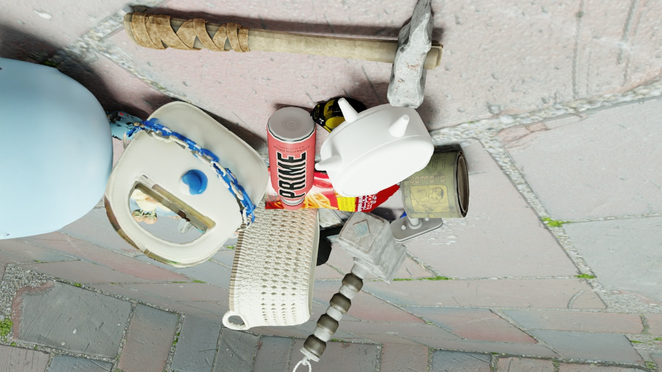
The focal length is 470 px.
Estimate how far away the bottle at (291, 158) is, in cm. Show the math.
Edge pixels: (291, 106), (291, 210)
Actual span ≈ 14.3 cm
Apparent span = 210 - 106 = 104 px
Distance = focal length * actual span / apparent span = 470 * 14.3 / 104 = 64.6 cm
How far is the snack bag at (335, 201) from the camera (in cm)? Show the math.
Edge pixels: (267, 186), (396, 191)
Actual span ≈ 21.2 cm
Apparent span = sqrt((396 - 267)^2 + (191 - 186)^2) = 129 px
Distance = focal length * actual span / apparent span = 470 * 21.2 / 129 = 77.2 cm
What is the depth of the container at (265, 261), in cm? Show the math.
Edge pixels: (260, 206), (260, 326)
Actual span ≈ 21.8 cm
Apparent span = 326 - 206 = 120 px
Distance = focal length * actual span / apparent span = 470 * 21.8 / 120 = 85.4 cm
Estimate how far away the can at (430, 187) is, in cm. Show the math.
Edge pixels: (436, 149), (436, 218)
Actual span ≈ 9.3 cm
Apparent span = 218 - 149 = 69 px
Distance = focal length * actual span / apparent span = 470 * 9.3 / 69 = 63.3 cm
